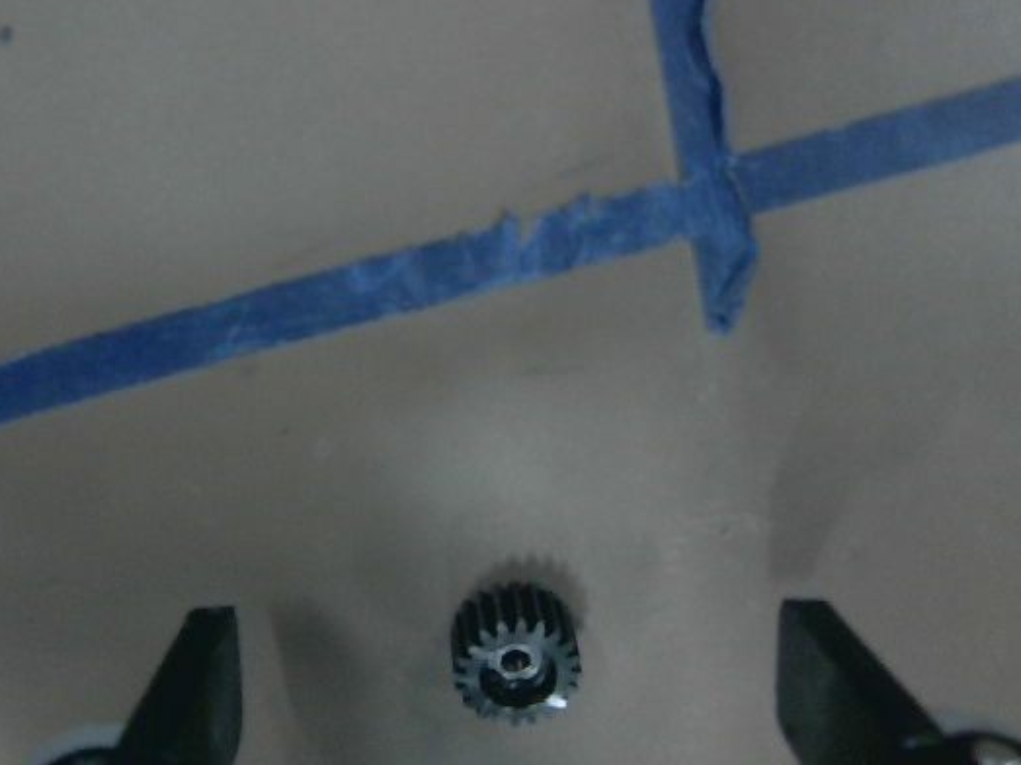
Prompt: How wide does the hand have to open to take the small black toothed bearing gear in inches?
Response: 0.8

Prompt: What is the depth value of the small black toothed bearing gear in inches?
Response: 6.2

